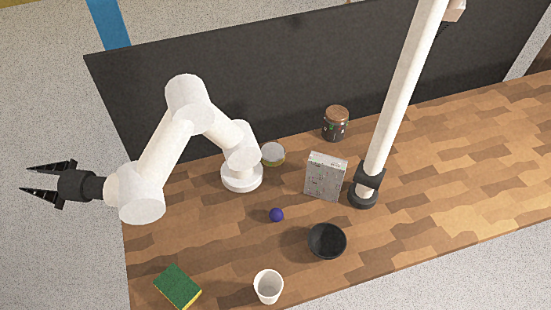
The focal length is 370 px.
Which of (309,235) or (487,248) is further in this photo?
(487,248)

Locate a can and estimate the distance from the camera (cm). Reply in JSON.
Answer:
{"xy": [273, 154], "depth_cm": 120.3}

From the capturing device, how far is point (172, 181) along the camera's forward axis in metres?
1.170

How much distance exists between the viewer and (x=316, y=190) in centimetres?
111.3

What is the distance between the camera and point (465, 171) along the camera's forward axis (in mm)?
1213

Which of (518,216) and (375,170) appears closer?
(375,170)

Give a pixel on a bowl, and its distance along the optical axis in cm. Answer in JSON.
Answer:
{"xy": [327, 241], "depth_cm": 104.1}

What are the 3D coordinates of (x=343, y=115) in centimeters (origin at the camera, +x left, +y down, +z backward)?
(-21.8, -12.5, -121.4)

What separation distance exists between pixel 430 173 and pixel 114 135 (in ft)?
6.794

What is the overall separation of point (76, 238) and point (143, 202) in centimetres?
151.0

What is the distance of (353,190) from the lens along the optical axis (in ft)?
3.664

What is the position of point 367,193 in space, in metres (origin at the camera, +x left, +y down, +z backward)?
(-0.262, 0.111, -1.077)

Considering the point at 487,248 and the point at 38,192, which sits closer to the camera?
the point at 38,192

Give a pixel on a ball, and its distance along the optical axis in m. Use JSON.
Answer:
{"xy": [276, 214], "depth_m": 1.052}

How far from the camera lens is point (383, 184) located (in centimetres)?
117.6

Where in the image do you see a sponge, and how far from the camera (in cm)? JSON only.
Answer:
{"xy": [177, 287], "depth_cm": 92.3}

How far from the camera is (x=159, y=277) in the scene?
0.939 m

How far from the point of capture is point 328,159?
1.026m

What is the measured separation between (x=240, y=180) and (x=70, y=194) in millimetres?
470

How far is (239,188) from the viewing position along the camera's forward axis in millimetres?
1125

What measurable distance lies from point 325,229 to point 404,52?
0.505 m
